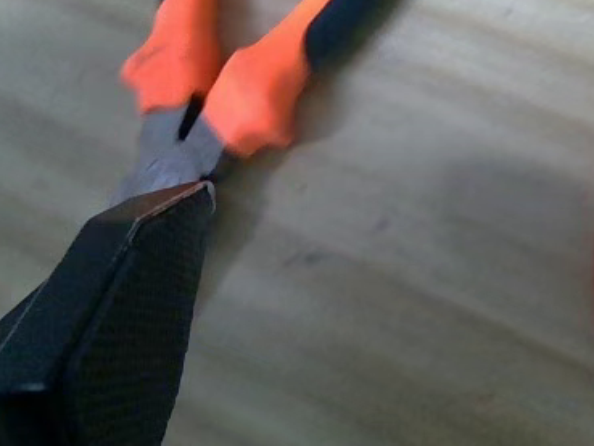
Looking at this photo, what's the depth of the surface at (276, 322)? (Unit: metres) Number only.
0.147
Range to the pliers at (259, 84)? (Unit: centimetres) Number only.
13.7
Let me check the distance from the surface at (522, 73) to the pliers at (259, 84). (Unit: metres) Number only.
0.061
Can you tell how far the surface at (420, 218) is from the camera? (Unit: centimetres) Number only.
14.2
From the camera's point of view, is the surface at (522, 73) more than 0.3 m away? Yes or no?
No
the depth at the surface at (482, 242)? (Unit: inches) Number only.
5.4
